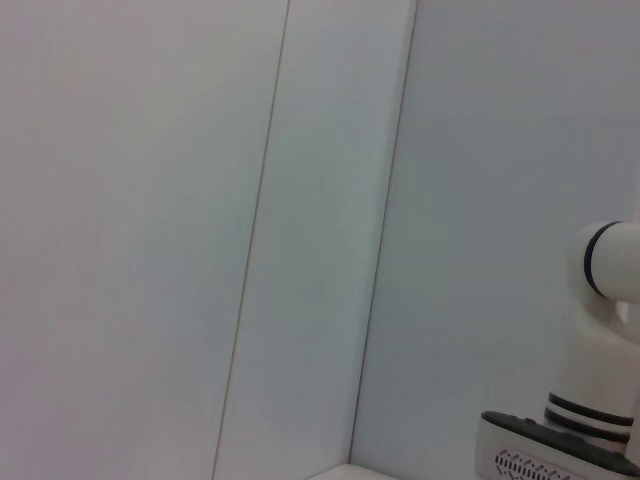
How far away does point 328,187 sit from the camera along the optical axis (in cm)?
87.9

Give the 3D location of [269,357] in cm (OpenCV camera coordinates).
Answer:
(-5.7, 15.0, 79.5)

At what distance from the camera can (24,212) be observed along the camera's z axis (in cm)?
46.4

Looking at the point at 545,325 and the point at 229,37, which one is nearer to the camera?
the point at 229,37

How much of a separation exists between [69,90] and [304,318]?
47.6cm

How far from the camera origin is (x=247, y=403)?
2.505ft

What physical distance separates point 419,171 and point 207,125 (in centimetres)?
50.3

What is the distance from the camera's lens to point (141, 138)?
556 millimetres

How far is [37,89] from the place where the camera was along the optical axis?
0.461 meters

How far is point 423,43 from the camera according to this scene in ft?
3.494

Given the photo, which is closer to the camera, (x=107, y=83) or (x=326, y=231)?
(x=107, y=83)

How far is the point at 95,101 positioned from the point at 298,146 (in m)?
0.329

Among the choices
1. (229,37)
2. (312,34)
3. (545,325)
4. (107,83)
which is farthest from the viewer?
(545,325)

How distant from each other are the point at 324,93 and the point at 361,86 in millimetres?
117

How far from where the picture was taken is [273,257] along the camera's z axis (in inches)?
30.42

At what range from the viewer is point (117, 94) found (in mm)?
527

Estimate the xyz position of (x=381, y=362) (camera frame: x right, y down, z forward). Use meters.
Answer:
(0.116, 0.205, 1.041)

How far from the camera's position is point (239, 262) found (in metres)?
0.709

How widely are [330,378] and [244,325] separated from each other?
0.271 meters

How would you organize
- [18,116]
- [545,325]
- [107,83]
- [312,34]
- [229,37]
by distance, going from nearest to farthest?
1. [18,116]
2. [107,83]
3. [229,37]
4. [312,34]
5. [545,325]

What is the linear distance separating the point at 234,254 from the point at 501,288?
1.542 feet

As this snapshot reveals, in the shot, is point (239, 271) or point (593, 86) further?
point (593, 86)

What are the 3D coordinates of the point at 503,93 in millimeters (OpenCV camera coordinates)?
(308, -242, 993)
